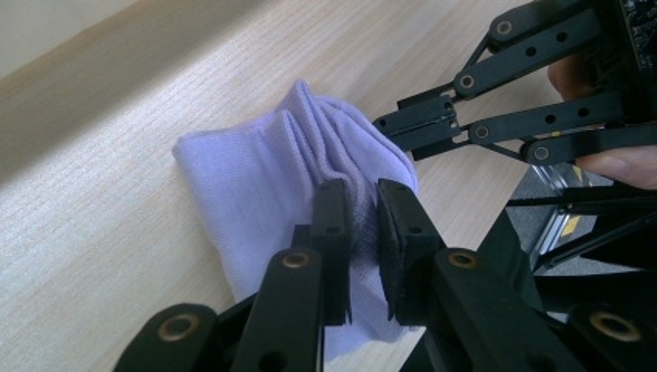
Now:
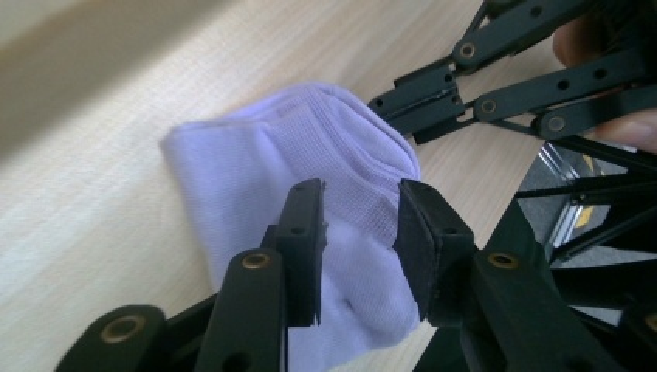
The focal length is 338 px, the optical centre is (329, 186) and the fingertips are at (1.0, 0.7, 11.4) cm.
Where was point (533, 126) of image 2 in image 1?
[521, 152]
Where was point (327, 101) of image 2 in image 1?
[334, 114]
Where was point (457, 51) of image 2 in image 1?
[458, 81]
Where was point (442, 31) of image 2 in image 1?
[445, 50]
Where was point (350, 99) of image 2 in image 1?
[355, 115]
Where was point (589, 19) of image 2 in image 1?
[580, 58]
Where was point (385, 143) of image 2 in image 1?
[385, 155]
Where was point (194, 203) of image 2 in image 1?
[202, 205]
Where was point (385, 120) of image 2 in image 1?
[386, 136]
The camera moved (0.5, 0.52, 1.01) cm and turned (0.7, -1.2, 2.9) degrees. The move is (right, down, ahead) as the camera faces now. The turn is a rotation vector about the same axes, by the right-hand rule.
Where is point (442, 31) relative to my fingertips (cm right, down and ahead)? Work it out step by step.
Match in image 1: (445, 50)
Lens distortion: small
Corrected for the turn = (445, 50) rotated by (-0.7, 1.2, -2.9) degrees = (445, 48)
Disparity in y = 48 - 31 = 17 px
Pixels from centre = 48 - 186 = -138 px
Depth = (focal length * move down - pixels from centre * move ahead) / disparity = (338 * 0.52 - (-138) * 1.01) / 17 = (175.76 - (-139.38)) / 17 = 315.14 / 17 = 18.5 cm
Right of the camera = (x - centre x) * depth / focal length = (442 - 329) * 18.5 / 338 = 6.2 cm
Down from the camera = (y - centre y) * depth / focal length = (31 - 186) * 18.5 / 338 = -8.5 cm
From the fingertips = (right, down, depth) - fingertips = (6.2, -8.5, 18.5) - (1.0, 0.7, 11.4) = (5.2, -9.2, 7.1) cm
Between the fingers? no
